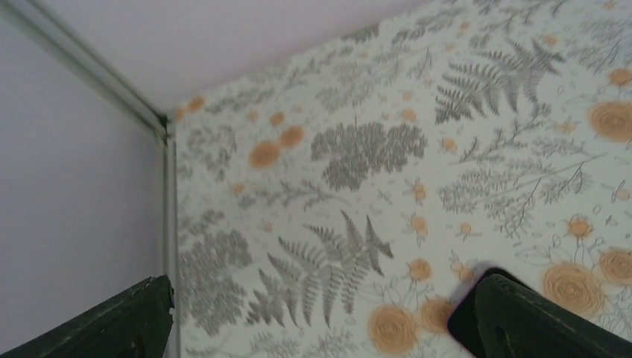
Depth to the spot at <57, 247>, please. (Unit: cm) Around 29.4 cm.
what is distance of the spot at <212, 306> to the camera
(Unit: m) Around 0.325 m.
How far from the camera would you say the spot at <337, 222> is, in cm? Around 33.2 cm.
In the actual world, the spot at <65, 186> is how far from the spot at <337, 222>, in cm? Around 27.8 cm.
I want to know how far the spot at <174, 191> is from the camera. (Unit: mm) Around 421 mm.
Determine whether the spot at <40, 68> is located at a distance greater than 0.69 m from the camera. No.
